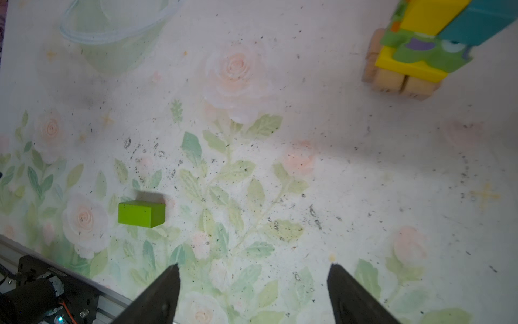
<question>If the robot kept only the right half of the image, would the lime-green block at <144, 214> still be visible?
A) no B) yes</question>
<answer>A)</answer>
<question>Assuming identical actual sizes, which would cover fewer pixels: the lime-green block at <144, 214> or the yellow block at <418, 69>?
A) the lime-green block B) the yellow block</question>
<answer>A)</answer>
<question>Using the usual image convention with the origin at the top-left corner, which has a greater row index: the lime-green block at <144, 214> or the yellow block at <418, 69>?
A) the yellow block B) the lime-green block</question>
<answer>B)</answer>
<question>Calling sorted(objects, key=lambda o: o.y) on pixel coordinates with y pointing down, which is first, the lime-green block at <144, 214> or the yellow block at <418, 69>?
A) the yellow block B) the lime-green block</question>
<answer>A)</answer>
<question>Filling the blank in 'the lime-green block at <144, 214> is to the ___ of the yellow block at <418, 69>', which word makes it true, left or right?
A) right B) left</question>
<answer>B)</answer>
<question>If a hook dragged the yellow block at <418, 69> horizontally until it reached the nearer side edge of the picture, would it move left or right?
A) right B) left</question>
<answer>A)</answer>
